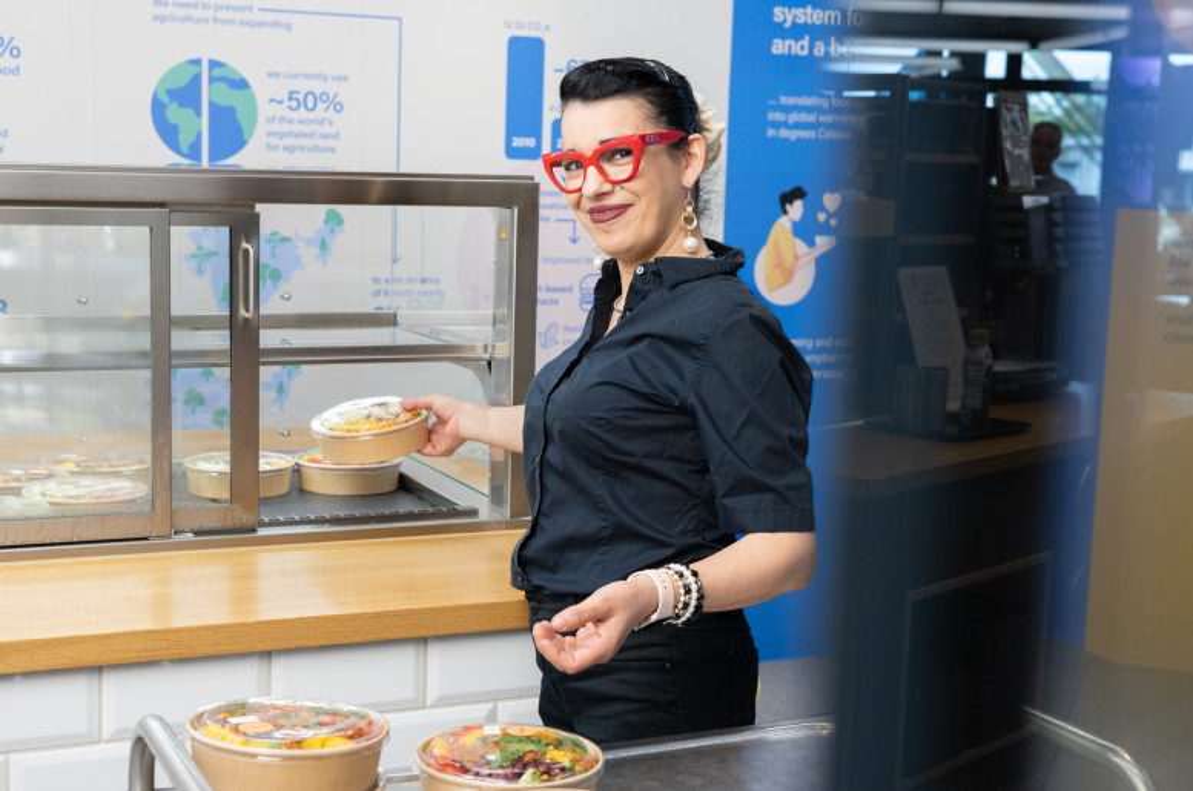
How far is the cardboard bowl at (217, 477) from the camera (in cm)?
255.1
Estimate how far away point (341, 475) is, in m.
2.830
